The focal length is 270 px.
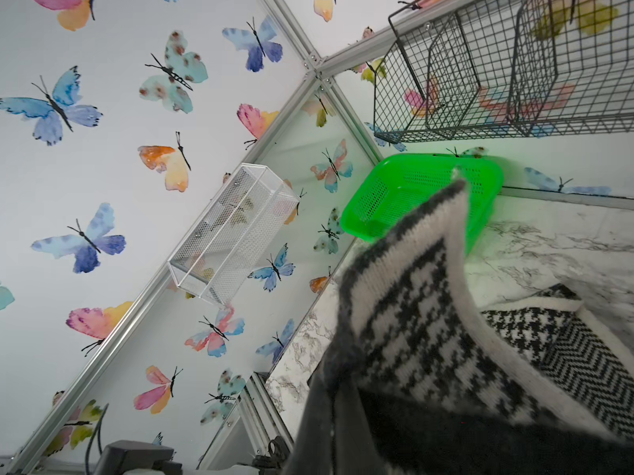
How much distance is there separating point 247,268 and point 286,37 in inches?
20.97

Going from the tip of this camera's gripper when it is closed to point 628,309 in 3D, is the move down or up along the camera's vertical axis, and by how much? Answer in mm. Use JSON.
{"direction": "down", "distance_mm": 49}

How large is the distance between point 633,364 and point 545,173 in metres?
0.35

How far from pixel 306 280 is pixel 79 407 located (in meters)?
0.59

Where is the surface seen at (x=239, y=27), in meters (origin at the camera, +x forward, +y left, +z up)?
(0.604, 0.173, 0.445)

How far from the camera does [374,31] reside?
0.51 metres

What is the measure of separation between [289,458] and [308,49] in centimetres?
76.2

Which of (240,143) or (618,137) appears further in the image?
(240,143)

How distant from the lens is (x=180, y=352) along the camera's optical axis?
2.267ft

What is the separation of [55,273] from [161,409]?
0.39 meters

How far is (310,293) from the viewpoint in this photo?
2.866 feet

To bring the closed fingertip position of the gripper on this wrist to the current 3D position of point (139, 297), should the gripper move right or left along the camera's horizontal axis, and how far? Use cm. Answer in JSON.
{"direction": "left", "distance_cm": 38.3}

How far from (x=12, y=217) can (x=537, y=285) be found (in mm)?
948

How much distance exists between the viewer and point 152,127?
0.57 m

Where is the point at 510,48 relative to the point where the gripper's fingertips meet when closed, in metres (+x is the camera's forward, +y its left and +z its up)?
(0.282, -0.280, 0.309)

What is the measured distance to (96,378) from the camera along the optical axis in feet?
1.81

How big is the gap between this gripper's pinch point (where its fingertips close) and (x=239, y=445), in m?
0.79

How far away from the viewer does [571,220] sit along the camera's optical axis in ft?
1.59

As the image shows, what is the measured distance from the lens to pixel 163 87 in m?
0.56

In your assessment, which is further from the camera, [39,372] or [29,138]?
[39,372]

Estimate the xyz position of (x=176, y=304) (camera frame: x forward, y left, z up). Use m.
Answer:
(0.667, 0.346, -0.155)

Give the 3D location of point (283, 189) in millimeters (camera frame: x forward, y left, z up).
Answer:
(541, 66, 91)

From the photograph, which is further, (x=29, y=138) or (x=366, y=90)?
(x=366, y=90)

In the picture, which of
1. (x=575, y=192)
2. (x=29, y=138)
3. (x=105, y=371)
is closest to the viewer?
(x=29, y=138)

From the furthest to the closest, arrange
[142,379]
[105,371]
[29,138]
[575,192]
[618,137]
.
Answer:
[142,379] → [105,371] → [575,192] → [29,138] → [618,137]

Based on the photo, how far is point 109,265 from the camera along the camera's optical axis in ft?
1.90

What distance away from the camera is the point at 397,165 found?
779mm
